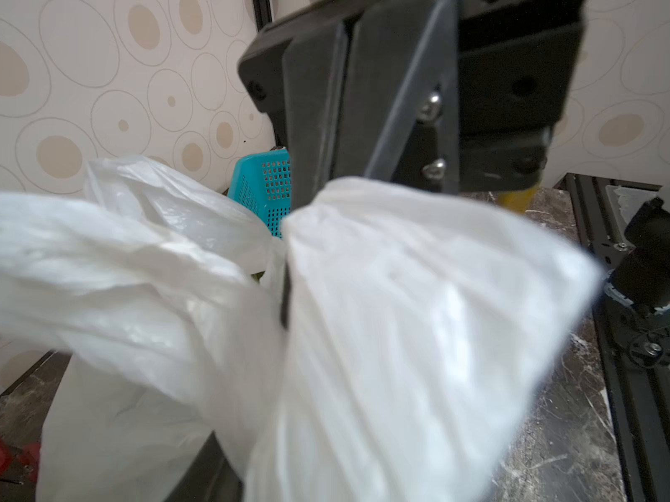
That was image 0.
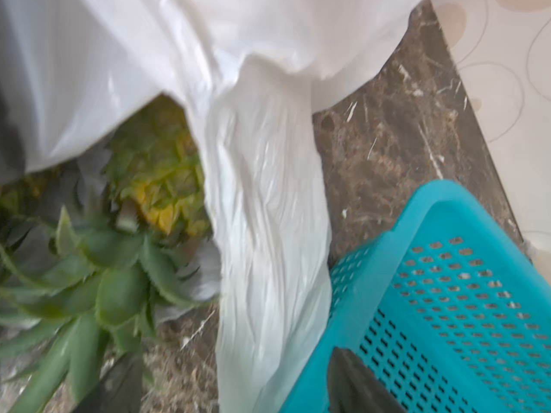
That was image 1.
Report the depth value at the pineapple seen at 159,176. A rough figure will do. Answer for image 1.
roughly 5 inches
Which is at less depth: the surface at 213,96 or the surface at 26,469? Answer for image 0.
the surface at 26,469
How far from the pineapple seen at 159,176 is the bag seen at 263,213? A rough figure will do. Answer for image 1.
roughly 2 inches
